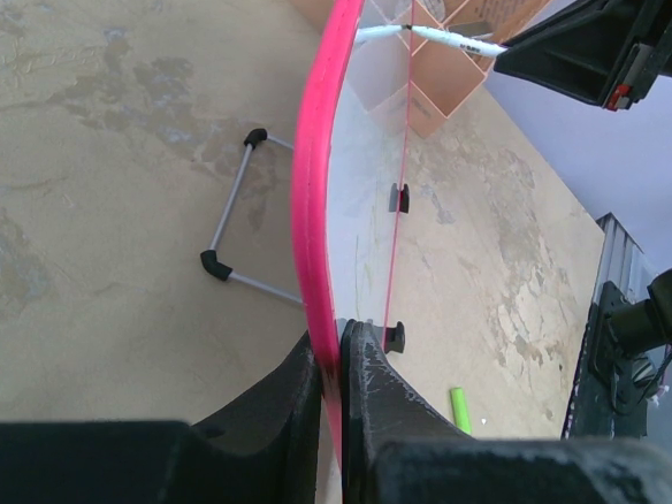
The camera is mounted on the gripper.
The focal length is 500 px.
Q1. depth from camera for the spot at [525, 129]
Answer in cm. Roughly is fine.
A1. 86 cm

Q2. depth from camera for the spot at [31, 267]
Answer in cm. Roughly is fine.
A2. 29 cm

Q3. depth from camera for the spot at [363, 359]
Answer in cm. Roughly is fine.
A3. 11 cm

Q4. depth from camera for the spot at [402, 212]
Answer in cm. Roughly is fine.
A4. 52 cm

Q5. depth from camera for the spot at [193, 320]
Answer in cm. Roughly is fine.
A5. 33 cm

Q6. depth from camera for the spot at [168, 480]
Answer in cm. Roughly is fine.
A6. 3 cm

